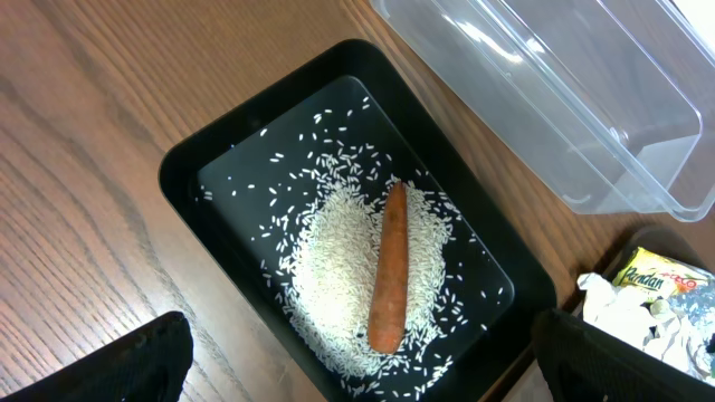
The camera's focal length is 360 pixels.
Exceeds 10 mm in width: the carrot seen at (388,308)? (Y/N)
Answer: Y
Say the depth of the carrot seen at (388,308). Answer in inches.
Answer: That's 10 in.
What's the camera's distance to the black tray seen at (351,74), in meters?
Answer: Depth: 0.30 m.
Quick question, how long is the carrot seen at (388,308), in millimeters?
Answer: It measures roughly 130 mm.
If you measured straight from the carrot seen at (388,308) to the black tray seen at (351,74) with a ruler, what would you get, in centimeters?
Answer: It comes to 19 cm.
